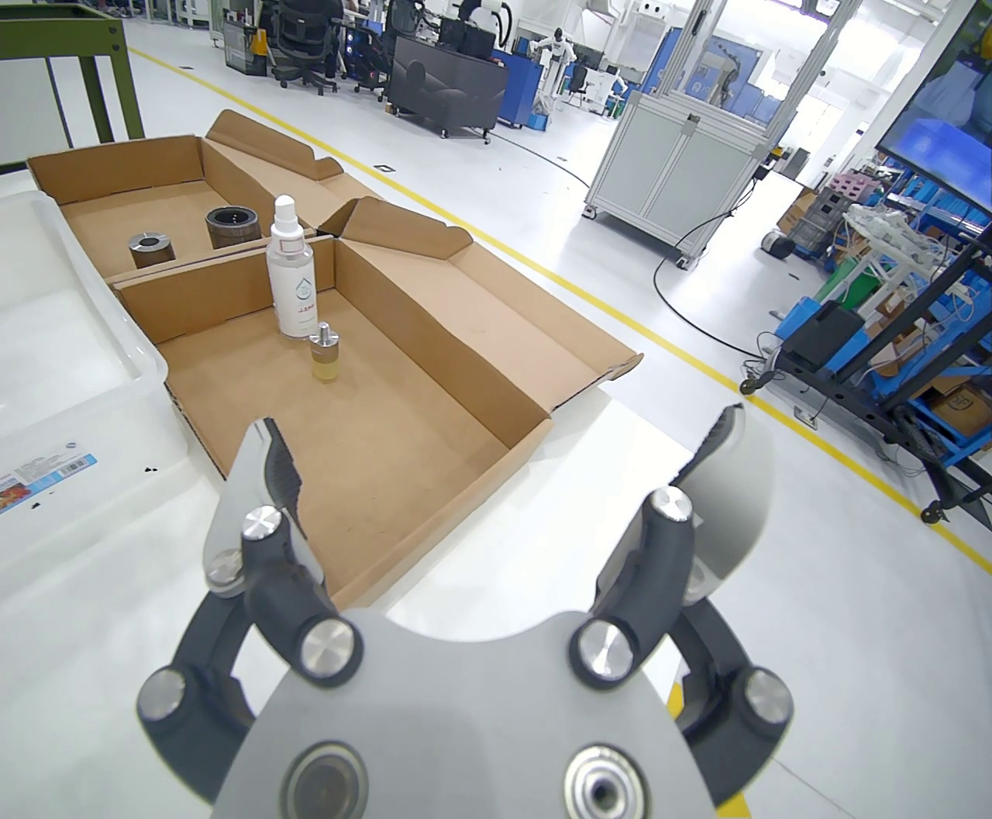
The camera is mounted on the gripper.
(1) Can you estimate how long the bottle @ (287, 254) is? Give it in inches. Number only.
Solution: 5.6
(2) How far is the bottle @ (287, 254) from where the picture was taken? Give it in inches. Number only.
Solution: 12.9
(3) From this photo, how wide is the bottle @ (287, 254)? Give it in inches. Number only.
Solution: 1.6
